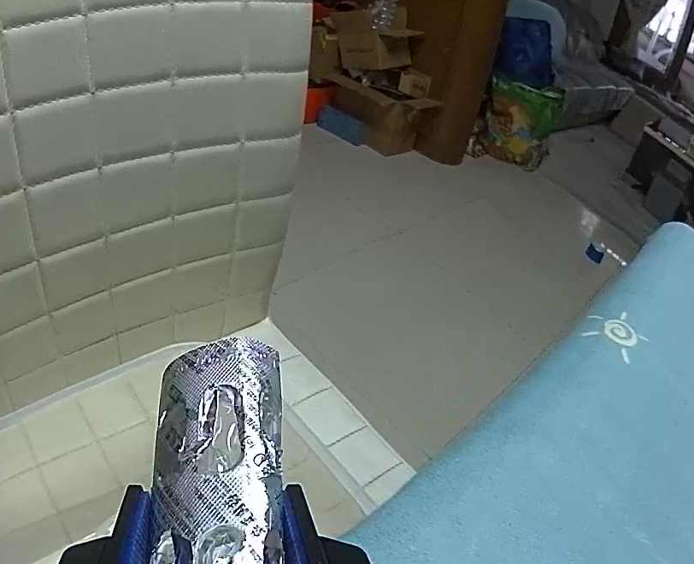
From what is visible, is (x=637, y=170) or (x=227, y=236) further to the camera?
(x=637, y=170)

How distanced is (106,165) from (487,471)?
1.142 ft

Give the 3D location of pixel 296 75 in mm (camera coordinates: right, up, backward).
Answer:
(-36, 184, -444)

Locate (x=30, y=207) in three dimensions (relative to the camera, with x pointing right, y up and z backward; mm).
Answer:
(-233, 66, -346)

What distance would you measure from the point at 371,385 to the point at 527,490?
1.04 m

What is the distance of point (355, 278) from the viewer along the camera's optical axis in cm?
148.8

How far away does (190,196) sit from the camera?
17.78 inches

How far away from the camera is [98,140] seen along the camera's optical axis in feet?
1.19

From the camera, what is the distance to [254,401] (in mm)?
115

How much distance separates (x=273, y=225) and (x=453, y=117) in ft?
5.96

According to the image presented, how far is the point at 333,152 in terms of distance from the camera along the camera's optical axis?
2.08 meters

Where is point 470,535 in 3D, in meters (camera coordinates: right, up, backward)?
(0.046, -0.081, -0.161)

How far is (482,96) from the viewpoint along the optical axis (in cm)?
215.5

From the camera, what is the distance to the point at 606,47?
4.75 meters

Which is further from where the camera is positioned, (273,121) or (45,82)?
(273,121)

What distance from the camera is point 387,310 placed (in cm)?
142.1

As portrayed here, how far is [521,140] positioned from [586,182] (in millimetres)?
549

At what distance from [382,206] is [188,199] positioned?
1419mm

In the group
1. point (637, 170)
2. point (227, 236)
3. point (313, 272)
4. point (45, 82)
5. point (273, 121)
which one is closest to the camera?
point (45, 82)

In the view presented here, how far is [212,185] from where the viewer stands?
459mm

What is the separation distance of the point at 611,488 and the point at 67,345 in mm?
458

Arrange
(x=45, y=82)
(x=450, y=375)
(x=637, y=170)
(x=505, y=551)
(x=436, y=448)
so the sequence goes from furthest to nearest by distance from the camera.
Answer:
(x=637, y=170) > (x=450, y=375) > (x=436, y=448) > (x=45, y=82) > (x=505, y=551)

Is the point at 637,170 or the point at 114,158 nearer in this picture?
the point at 114,158
